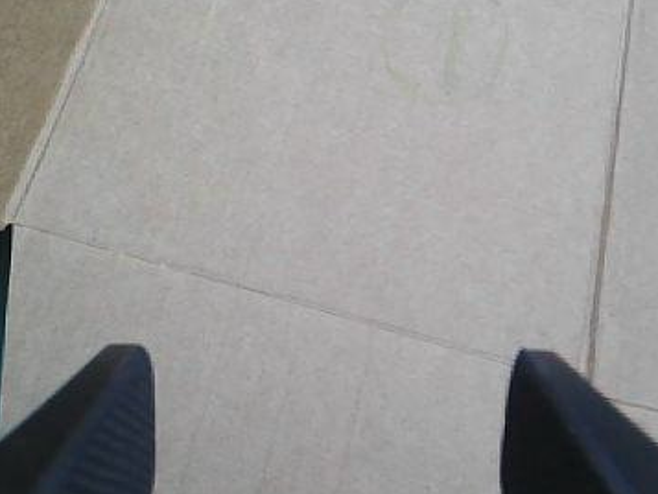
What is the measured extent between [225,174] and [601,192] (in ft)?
0.427

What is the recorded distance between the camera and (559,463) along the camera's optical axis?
10.1 centimetres

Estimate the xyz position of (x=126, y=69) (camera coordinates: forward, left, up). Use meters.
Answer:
(0.335, 0.076, 0.066)

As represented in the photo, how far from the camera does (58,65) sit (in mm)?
332

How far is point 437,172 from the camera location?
0.317m

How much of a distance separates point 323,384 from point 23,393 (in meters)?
0.093

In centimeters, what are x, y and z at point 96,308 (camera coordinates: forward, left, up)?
(29.6, 7.5, -2.0)

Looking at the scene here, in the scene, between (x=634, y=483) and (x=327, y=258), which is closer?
(x=634, y=483)

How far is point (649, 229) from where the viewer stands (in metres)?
0.309

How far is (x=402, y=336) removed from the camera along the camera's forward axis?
0.293 m

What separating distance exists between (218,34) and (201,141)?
0.155ft

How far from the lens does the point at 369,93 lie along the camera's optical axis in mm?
331

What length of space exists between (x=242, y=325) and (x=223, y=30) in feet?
0.389

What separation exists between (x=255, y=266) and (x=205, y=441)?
5.8 cm

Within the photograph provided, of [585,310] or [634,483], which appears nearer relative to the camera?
[634,483]

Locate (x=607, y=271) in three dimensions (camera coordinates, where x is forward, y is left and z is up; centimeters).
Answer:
(30.3, -9.1, -0.8)

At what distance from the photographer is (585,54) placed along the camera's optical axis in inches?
13.31

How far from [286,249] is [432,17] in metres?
0.111

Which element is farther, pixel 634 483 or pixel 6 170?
pixel 6 170

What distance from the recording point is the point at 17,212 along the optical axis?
1.015ft

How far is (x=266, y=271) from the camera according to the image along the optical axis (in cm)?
30.2
